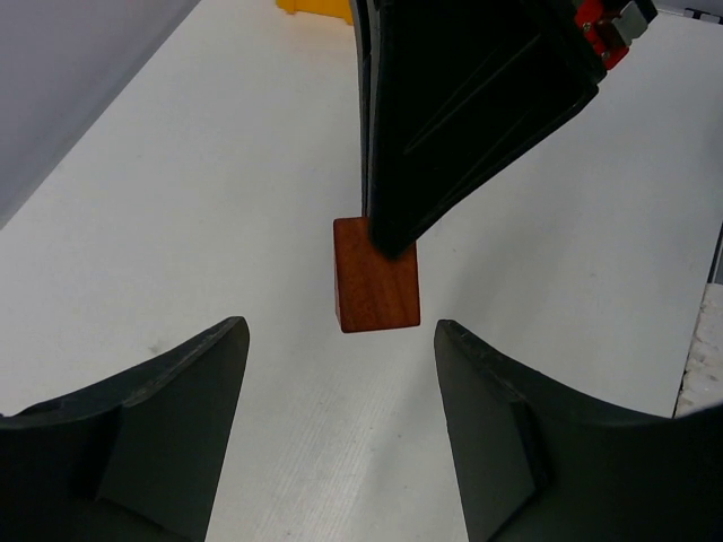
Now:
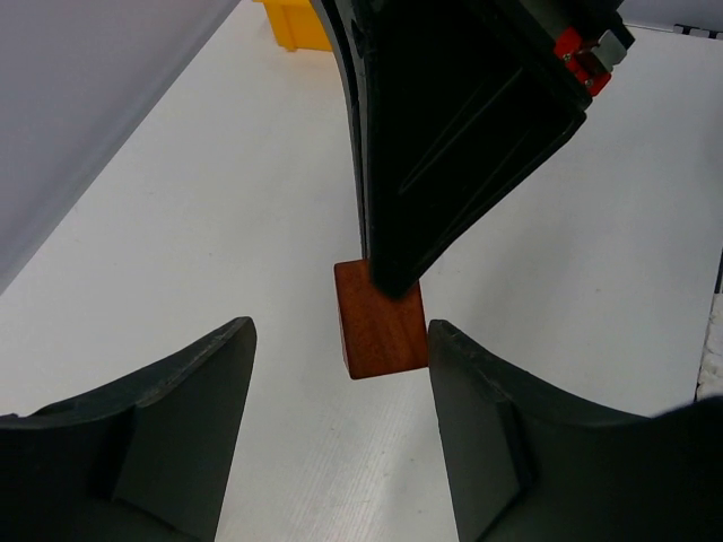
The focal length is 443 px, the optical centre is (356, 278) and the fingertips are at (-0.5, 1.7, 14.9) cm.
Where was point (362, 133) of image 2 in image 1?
[371, 89]
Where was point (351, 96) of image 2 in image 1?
[364, 50]
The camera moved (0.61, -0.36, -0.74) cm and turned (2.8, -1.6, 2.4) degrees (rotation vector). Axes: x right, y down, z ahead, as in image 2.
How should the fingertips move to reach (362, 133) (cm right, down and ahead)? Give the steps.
Same point in image 1: (371, 89)
Lens distortion: small
With the camera's turn undone = (371, 89) rotated by (-2.8, 1.6, -2.4) degrees = (376, 113)
Disparity in y = 113 - 133 = -20 px
Pixels from centre = 113 - 278 = -165 px
Depth = (focal length × move down - pixels from centre × move ahead) / disparity = (443 × (-0.36) - (-165) × (-0.74)) / (-20) = (-159.48 - 122.1) / (-20) = -281.58 / (-20) = 14.1 cm
Right of the camera = (x - centre x) × depth / focal length = (362 - 356) × 14.1 / 443 = 0.2 cm
Down from the camera = (y - centre y) × depth / focal length = (133 - 278) × 14.1 / 443 = -4.6 cm
From the fingertips = (right, down, depth) - fingertips = (0.2, -4.6, 14.1) - (-0.5, 1.7, 14.9) = (0.7, -6.3, -0.8) cm
Between the fingers? no
